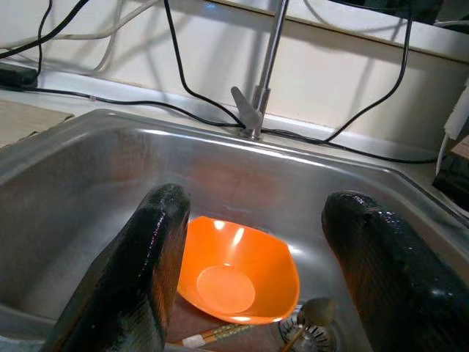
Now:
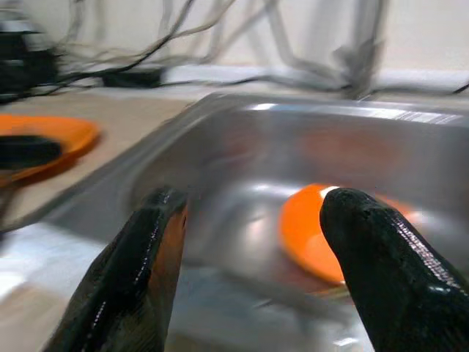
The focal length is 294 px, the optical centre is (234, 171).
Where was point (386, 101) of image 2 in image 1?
[273, 141]
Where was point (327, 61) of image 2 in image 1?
[221, 97]
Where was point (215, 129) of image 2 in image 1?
[100, 149]
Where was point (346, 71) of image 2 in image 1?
[240, 109]
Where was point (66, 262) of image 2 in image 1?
out of view
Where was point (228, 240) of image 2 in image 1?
hidden
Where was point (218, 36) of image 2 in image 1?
[110, 49]
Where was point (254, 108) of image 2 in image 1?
[148, 131]
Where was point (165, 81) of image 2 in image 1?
[40, 86]
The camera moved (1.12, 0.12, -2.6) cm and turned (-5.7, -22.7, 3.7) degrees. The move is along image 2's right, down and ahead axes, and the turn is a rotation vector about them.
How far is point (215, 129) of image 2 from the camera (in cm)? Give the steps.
Same point in image 1: (100, 149)
Lens distortion: small
Corrected for the turn = (100, 149) rotated by (5.7, 22.7, -3.7) degrees = (222, 127)
Parallax in x = 222 - 215 = 7 px, too small to triangulate
Estimated depth: about 47.5 cm
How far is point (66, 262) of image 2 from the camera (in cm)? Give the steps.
Same point in image 1: out of view, so can't triangulate
Estimated depth: about 18.7 cm
